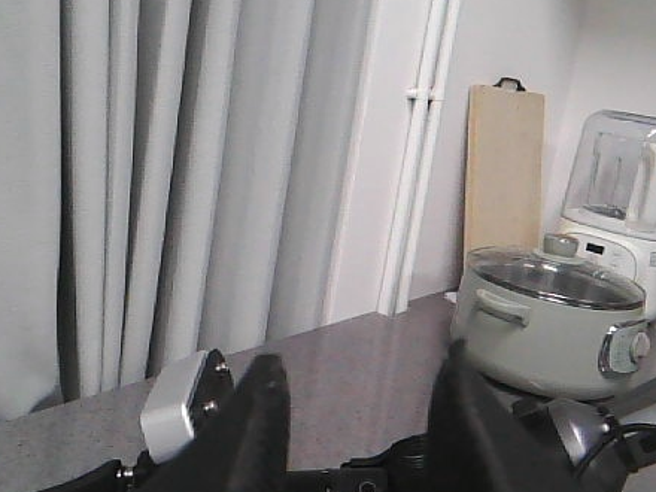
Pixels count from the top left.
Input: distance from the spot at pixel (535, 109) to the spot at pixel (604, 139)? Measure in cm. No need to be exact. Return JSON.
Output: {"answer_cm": 14}
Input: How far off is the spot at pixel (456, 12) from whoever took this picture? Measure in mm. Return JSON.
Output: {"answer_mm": 1079}
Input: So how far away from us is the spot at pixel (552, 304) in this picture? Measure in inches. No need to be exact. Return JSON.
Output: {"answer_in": 35}
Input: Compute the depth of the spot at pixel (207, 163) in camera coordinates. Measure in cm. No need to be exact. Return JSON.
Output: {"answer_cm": 84}
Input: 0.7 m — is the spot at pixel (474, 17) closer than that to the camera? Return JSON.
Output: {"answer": false}
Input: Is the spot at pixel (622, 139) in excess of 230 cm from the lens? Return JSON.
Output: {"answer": false}
